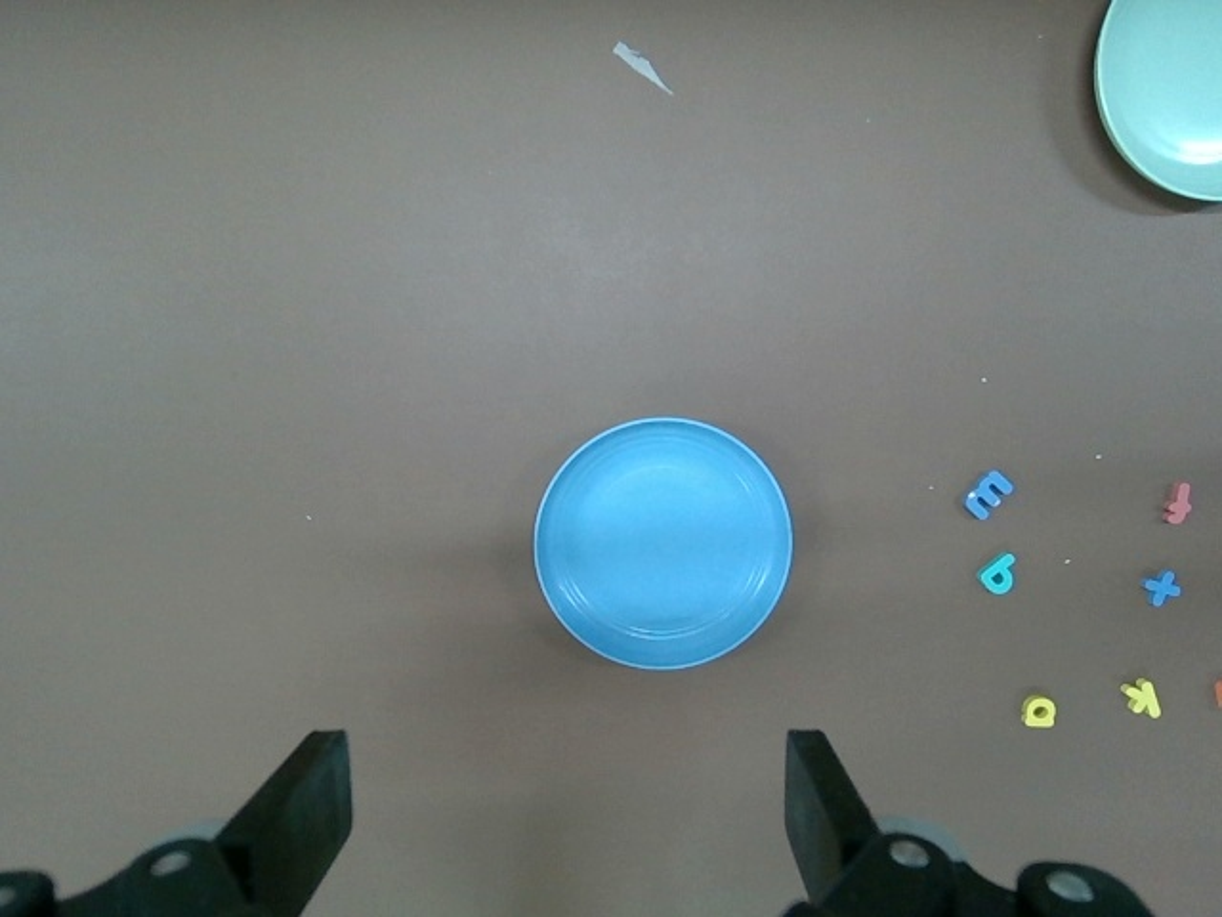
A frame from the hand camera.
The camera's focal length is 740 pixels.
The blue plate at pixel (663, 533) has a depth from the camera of 582 mm.
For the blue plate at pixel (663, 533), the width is 196 mm.
